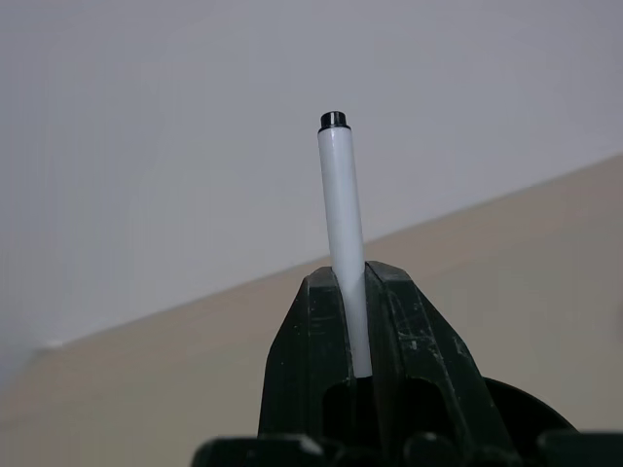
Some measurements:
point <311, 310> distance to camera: 72 mm
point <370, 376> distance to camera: 79 mm
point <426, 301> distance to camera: 73 mm
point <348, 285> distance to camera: 89 mm
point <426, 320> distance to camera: 68 mm
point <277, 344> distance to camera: 68 mm
